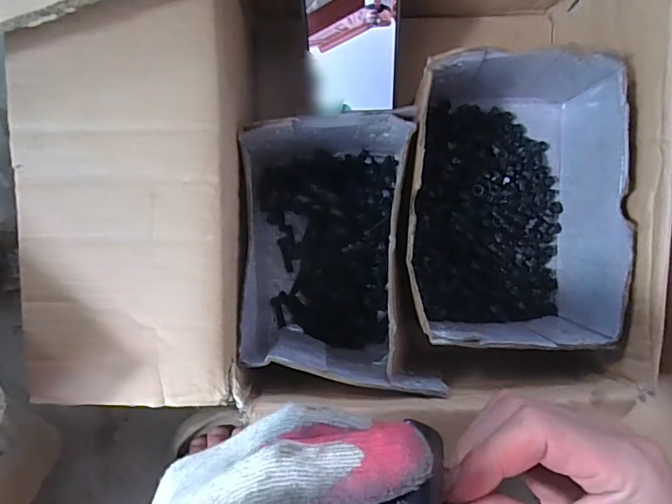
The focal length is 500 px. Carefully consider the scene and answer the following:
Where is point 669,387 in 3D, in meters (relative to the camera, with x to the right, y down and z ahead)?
(0.267, 0.109, 0.398)

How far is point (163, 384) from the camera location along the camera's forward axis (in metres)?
0.322

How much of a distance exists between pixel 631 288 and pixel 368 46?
263mm

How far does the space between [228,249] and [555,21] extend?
352 millimetres

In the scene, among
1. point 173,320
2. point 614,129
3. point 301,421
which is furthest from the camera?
point 614,129

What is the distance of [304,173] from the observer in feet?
1.446

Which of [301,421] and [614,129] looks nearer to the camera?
[301,421]

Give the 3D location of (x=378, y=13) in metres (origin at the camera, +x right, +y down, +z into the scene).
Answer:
(0.031, -0.176, 0.369)

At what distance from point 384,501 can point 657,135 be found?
317 mm

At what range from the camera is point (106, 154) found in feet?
1.046

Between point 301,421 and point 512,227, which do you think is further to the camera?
point 512,227

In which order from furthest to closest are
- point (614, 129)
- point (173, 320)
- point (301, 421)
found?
point (614, 129) > point (173, 320) > point (301, 421)

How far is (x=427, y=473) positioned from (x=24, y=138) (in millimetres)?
313

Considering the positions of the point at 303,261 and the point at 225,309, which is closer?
the point at 225,309

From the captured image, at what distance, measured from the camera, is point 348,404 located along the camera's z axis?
335mm

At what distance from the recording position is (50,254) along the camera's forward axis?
326 millimetres

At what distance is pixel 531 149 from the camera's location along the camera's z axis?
0.439 metres

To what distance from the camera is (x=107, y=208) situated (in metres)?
0.320

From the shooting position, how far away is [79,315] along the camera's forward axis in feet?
1.074

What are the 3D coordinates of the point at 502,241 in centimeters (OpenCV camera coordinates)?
(14.6, -0.9, 43.8)

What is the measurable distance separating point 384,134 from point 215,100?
0.140 metres

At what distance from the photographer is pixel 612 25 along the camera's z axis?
383 mm

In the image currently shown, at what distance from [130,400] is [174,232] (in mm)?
115
